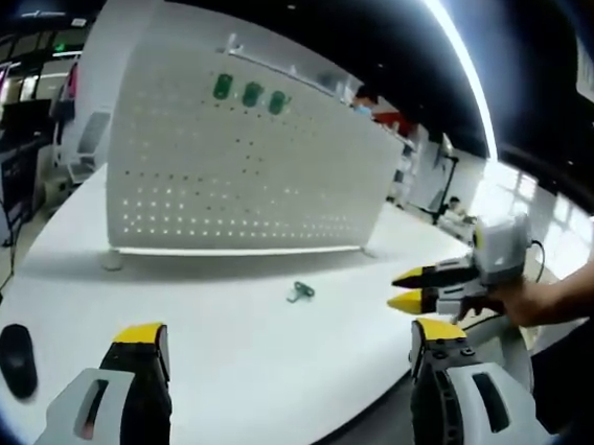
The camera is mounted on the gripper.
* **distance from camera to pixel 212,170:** 355 millimeters
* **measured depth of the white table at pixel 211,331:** 258 millimeters
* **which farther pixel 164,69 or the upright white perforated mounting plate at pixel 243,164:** the upright white perforated mounting plate at pixel 243,164
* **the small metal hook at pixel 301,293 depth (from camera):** 401 millimeters
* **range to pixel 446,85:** 2451 millimeters
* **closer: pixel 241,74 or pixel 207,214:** pixel 241,74
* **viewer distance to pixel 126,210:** 295 millimeters
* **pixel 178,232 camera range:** 367 millimeters
